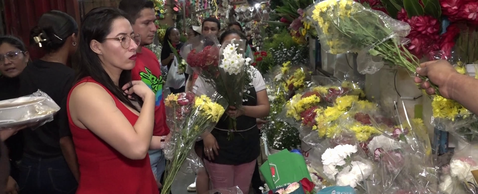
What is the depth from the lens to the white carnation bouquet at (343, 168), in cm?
140.4
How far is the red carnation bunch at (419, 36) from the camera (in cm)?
135.9
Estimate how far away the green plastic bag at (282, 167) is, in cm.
142.9
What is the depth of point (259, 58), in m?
3.627
